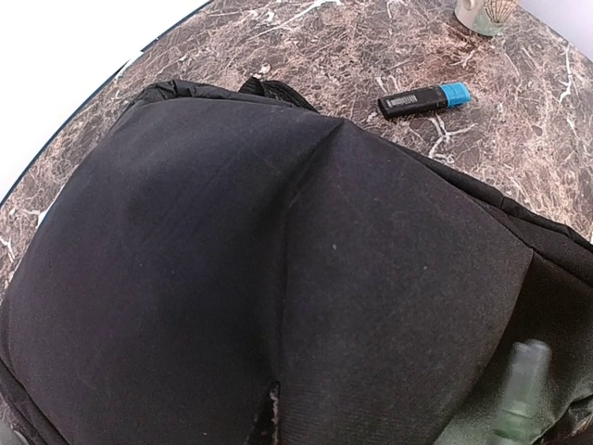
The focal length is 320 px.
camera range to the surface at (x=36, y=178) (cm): 31.2
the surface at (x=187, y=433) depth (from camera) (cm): 12.7
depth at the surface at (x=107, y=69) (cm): 36.0
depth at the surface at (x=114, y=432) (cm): 13.6
